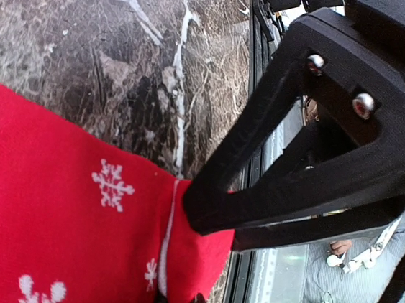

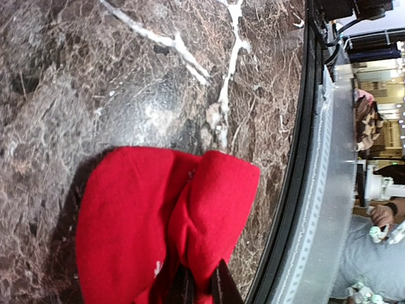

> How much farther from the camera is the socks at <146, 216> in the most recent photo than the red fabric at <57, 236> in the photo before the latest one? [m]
0.021
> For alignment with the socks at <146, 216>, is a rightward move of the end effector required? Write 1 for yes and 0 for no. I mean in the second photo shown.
0
